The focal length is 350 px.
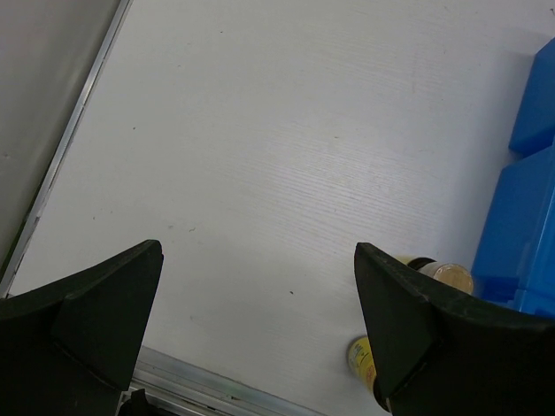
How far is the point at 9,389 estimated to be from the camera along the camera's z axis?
66 millimetres

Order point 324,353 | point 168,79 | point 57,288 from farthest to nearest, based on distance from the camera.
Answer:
1. point 168,79
2. point 324,353
3. point 57,288

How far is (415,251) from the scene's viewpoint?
38.7 cm

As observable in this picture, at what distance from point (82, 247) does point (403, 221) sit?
0.370m

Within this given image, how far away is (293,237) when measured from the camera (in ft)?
1.286

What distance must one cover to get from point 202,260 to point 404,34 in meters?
0.363

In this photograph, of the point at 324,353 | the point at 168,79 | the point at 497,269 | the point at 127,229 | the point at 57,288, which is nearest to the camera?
the point at 57,288

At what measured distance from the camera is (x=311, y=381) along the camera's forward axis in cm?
36.9

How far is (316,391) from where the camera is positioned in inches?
14.45

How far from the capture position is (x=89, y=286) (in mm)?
92

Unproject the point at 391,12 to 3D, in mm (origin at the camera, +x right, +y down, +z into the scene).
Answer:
(141, -241, 431)

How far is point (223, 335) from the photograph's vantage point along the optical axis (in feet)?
1.240

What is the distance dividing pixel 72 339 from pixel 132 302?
0.035 m

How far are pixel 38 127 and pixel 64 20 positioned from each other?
0.134 meters

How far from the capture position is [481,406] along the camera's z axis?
6.3cm

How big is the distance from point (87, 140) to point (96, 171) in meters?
0.042

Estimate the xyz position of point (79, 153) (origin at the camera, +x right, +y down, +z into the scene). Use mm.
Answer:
(-242, -66, 415)

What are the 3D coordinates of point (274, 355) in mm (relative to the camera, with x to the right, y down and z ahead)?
(-3, 160, 374)

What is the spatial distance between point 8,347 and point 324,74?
0.417 metres

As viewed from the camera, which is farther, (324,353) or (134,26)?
(134,26)

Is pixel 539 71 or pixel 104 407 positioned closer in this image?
pixel 104 407

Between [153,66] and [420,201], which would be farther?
[153,66]

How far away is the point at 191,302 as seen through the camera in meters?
0.384
